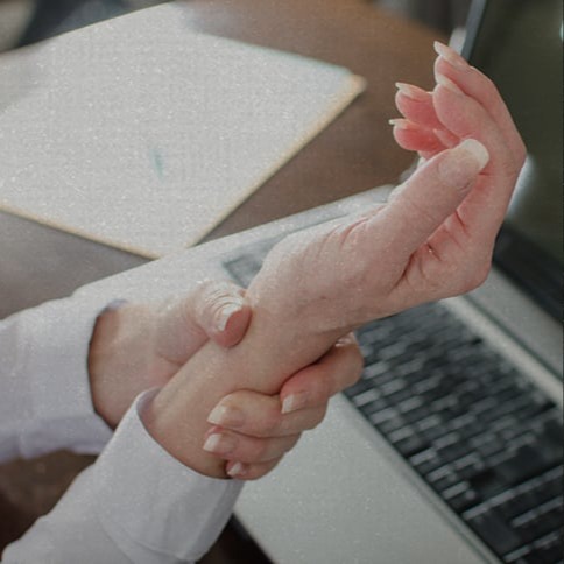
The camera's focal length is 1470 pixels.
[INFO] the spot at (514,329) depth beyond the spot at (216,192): 16.0 cm
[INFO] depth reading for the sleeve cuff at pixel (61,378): 85.5 cm
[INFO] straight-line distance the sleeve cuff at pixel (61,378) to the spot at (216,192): 15.8 cm
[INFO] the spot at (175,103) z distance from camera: 79.5 cm
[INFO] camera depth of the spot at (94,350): 86.6 cm
